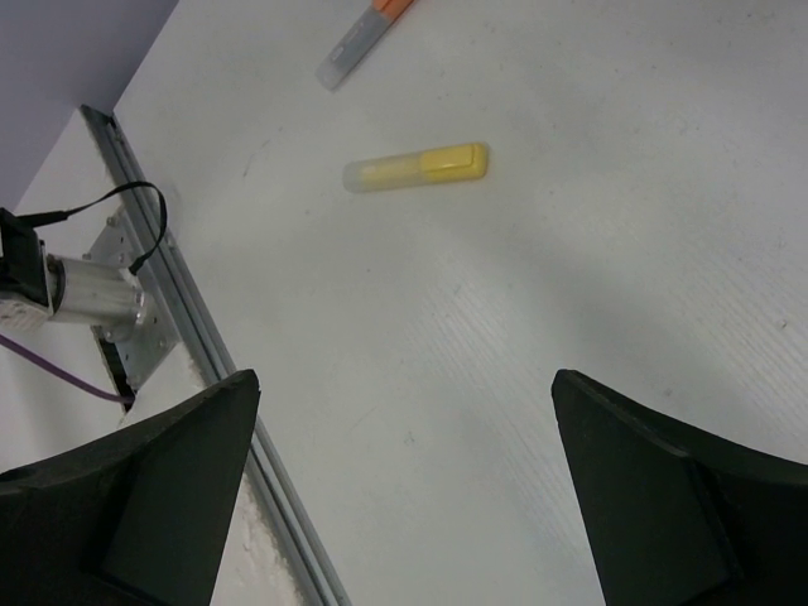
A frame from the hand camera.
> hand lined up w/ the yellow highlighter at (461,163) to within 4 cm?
no
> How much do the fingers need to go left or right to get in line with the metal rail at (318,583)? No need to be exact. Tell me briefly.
Roughly 7 cm to the left for the metal rail at (318,583).
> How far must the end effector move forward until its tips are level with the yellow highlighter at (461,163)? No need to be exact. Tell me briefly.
21 cm in the pointing direction.
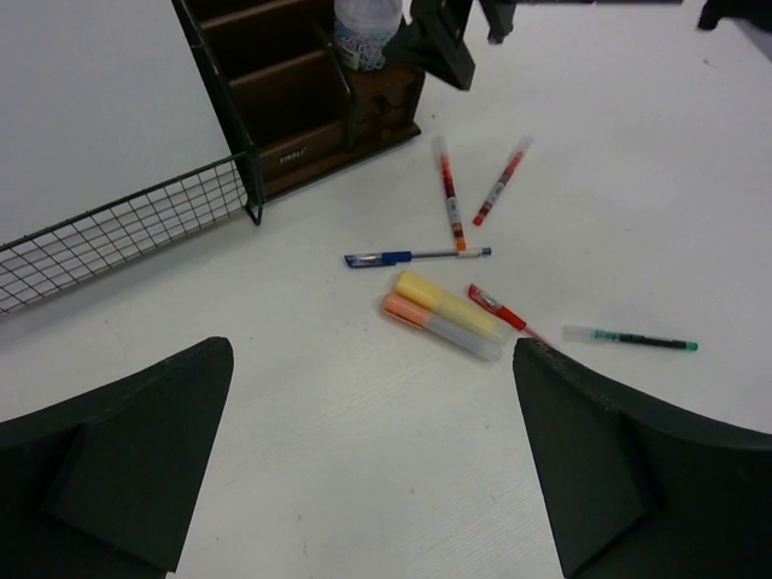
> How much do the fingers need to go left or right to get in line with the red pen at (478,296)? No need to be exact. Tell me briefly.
Roughly 9 cm to the right for the red pen at (478,296).
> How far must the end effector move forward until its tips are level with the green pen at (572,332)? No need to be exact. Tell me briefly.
18 cm in the pointing direction.
